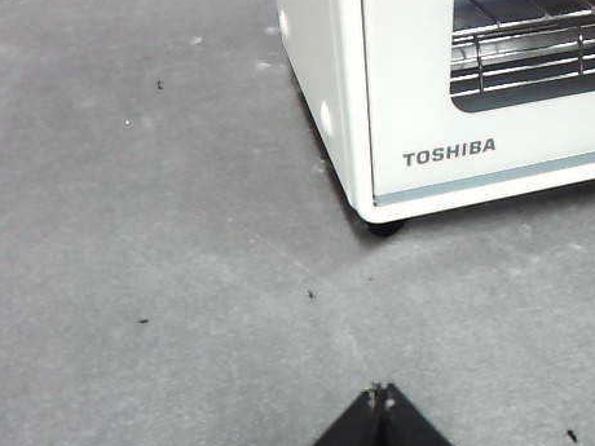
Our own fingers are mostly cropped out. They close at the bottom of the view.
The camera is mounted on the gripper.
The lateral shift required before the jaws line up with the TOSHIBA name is 37 mm to the right.
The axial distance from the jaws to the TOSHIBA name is 145 mm.
